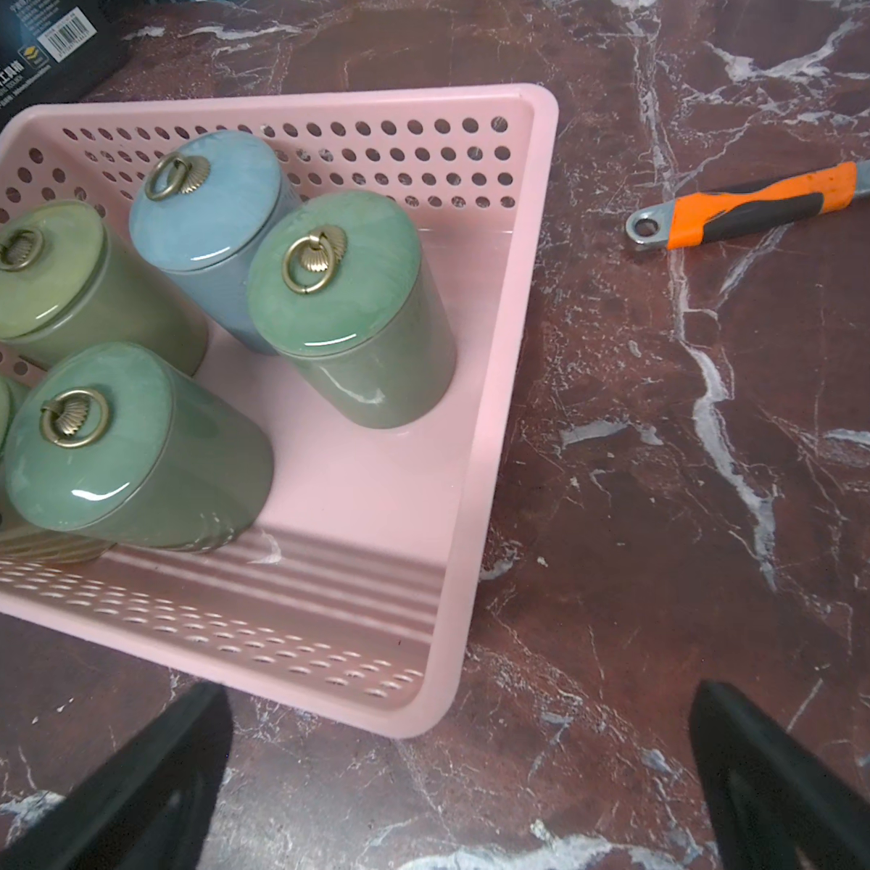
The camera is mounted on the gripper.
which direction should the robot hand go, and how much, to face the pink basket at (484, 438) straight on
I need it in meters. right: 0.008, up: 0.007
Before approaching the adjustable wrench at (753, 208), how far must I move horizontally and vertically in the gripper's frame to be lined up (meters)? right: 0.157, up: 0.069
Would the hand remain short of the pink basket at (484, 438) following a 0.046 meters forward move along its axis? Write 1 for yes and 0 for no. 1
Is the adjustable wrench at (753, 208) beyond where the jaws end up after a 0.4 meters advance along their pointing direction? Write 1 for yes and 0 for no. 0
